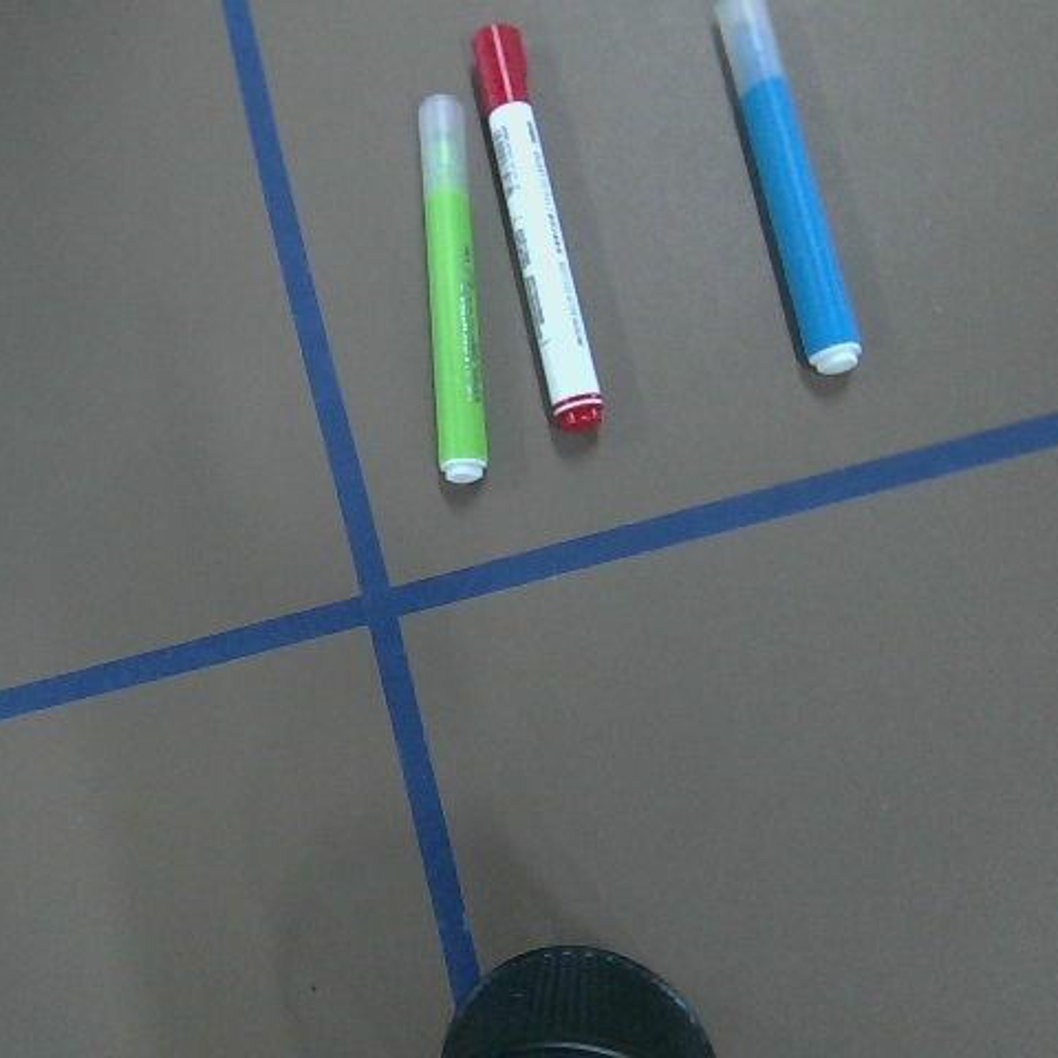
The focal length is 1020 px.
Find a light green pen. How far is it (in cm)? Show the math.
Location: (441, 111)
Endpoints: (441, 95), (464, 482)
Size in pixels = √((464 − 441)² + (482 − 95)²) = 388 px
True size ≈ 13.6 cm
Depth = focal length × true size ÷ size in pixels = 1020 × 13.6 ÷ 388 = 35.8 cm
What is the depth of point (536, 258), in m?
0.34
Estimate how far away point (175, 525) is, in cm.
35.9
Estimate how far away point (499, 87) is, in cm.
34.7
